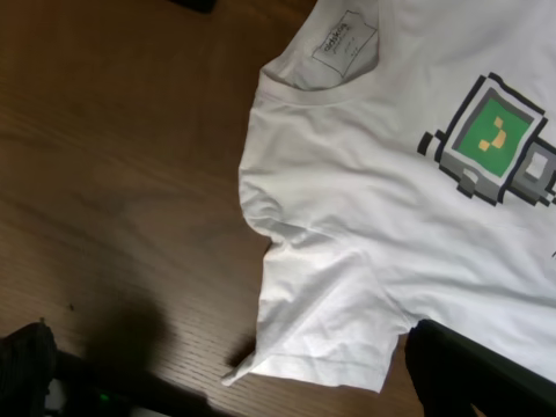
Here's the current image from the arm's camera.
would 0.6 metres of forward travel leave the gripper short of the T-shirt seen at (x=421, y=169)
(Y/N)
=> N.
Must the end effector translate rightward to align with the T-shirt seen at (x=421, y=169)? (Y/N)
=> Y.
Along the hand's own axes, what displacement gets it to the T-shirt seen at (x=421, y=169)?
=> Right 0.179 metres, down 0.050 metres, forward 0.263 metres.
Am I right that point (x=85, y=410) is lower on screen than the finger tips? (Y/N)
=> Y.
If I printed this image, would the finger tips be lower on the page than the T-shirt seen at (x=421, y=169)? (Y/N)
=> Y.
